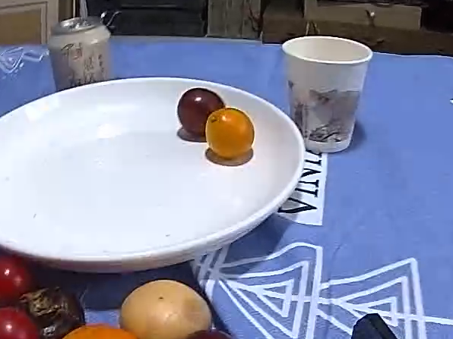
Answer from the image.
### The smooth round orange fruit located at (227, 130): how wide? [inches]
approximately 1.5 inches

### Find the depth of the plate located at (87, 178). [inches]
approximately 13.8 inches

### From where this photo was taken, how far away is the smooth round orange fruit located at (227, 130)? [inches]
approximately 13.5 inches

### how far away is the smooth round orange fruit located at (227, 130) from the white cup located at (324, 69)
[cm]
approximately 8.7 centimetres

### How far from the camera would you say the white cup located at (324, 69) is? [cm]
approximately 33.0 centimetres

